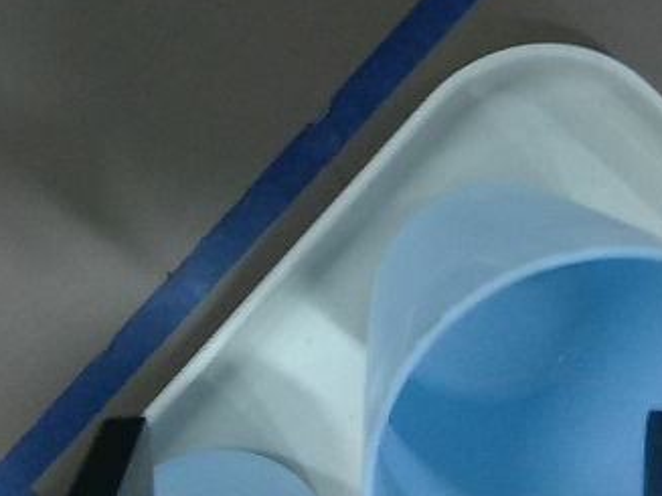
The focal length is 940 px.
does the corner blue cup at (x=533, y=324) fall within 30 millimetres of gripper tips nope
